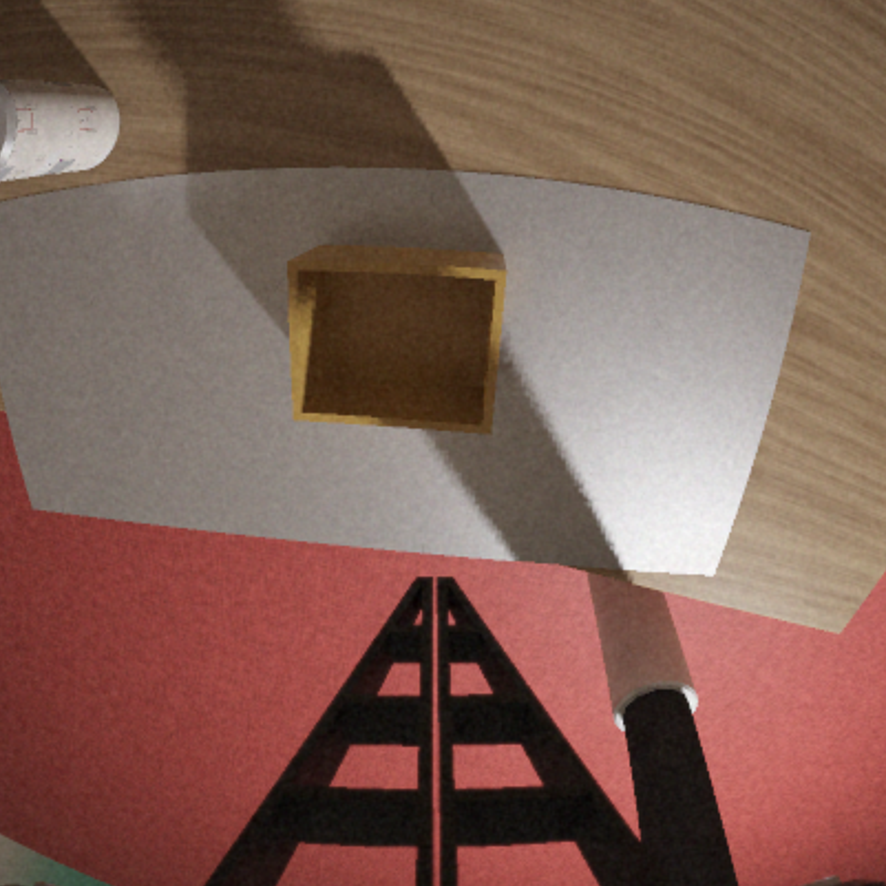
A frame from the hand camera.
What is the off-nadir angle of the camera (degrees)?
26°

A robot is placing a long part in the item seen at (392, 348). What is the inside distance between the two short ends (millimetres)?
112 mm

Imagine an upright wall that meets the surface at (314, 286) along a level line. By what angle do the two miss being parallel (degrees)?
1°

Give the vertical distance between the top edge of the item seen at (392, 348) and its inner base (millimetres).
66 mm

